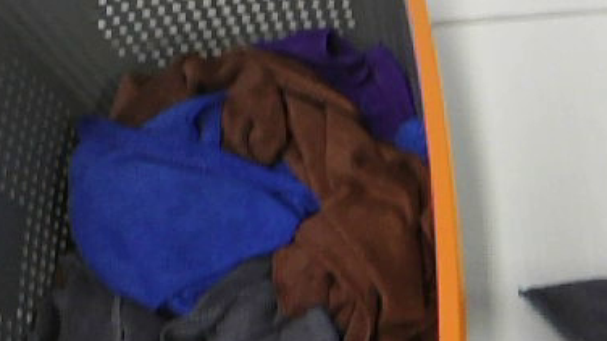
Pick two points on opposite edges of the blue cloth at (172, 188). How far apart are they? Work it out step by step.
Physical size ≈ 11.6 cm
Endpoints: (131, 128), (229, 270)
Apparent size = √((229 − 131)² + (270 − 128)²) = 173 px
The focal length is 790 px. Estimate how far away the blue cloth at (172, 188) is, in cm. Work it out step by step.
Depth = focal length × physical size ÷ apparent size = 790 × 11.6 ÷ 173 = 53.0 cm
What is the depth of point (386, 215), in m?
0.475
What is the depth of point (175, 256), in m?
0.492
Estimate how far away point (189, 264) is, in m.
0.491
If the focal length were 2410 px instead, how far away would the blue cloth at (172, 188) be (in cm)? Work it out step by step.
Depth = focal length × physical size ÷ apparent size = 2410 × 11.6 ÷ 173 = 161.6 cm
